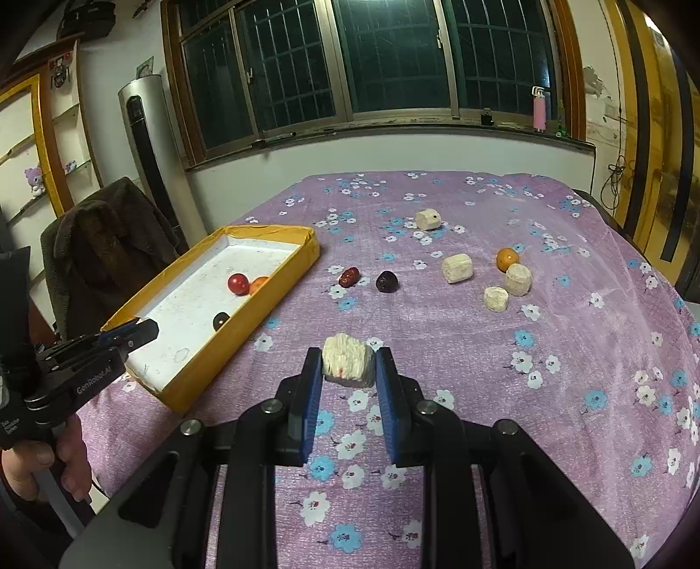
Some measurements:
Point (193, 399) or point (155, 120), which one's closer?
Point (155, 120) and point (193, 399) differ in depth, and the closer of them is point (193, 399).
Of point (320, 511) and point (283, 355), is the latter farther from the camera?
yes
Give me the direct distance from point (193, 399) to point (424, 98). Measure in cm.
The actual distance between point (193, 399) and point (424, 98) is close to 151.5 centimeters.
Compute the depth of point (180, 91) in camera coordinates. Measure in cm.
In this image, the depth of point (180, 91) is roughly 132.1 centimeters.
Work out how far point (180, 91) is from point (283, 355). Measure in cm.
Straight-line distance, point (180, 91) to point (283, 355): 222.8 centimeters.
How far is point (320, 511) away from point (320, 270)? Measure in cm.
A string stretched from point (320, 511) to point (320, 270) would measure 29.1 centimeters.
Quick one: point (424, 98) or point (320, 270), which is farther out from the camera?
In this photo, of point (320, 270) and point (424, 98), the more distant one is point (424, 98).
